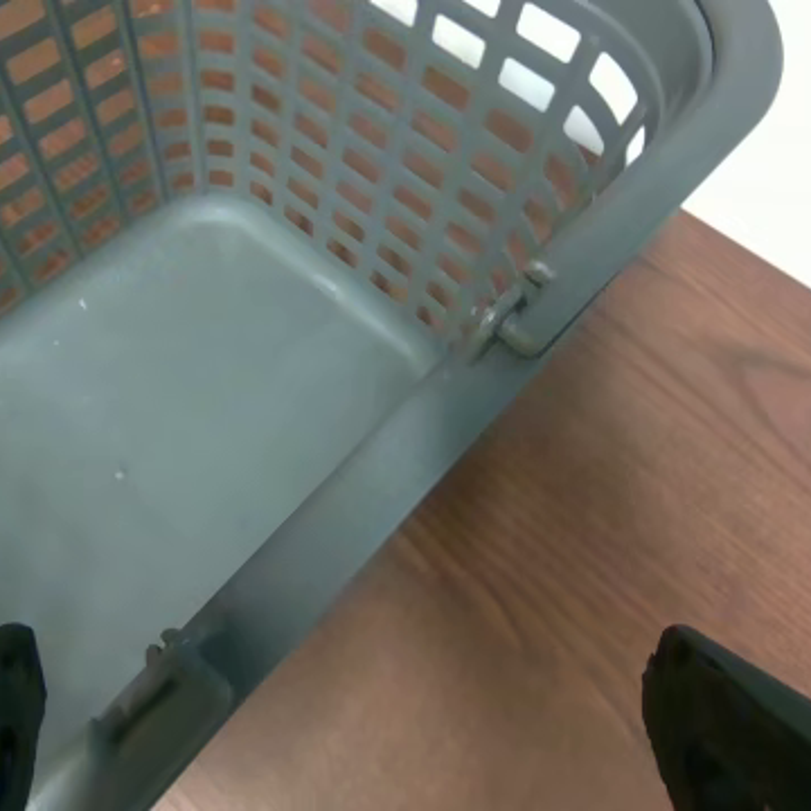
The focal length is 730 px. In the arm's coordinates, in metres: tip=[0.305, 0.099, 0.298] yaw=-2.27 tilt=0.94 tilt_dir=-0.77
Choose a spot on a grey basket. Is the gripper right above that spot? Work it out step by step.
Grey basket: at (289, 293)
Spot straight below the gripper: (277, 754)
Offset right in the picture ≈ -0.006 m
Offset up in the picture ≈ 0.262 m
Picture right, in the arm's axes = (cos(yaw), sin(yaw)) = (cos(-2.27), sin(-2.27)) = (-0.644, -0.765)
Picture up, in the arm's axes = (-sin(yaw), cos(yaw)) = (0.765, -0.644)
Move = offset right · picture right + offset up · picture up = -0.006 · (-0.644, -0.765) + 0.262 · (0.765, -0.644) = (0.204, -0.164) m
New position = tip + move = (0.305, 0.099) + (0.204, -0.164) = (0.509, -0.065) m
Distance to move = √(0.204² + (-0.164)²) = 0.262 m
Lined up (within 0.02 m)? 0.262 ≥ 0.02, so no
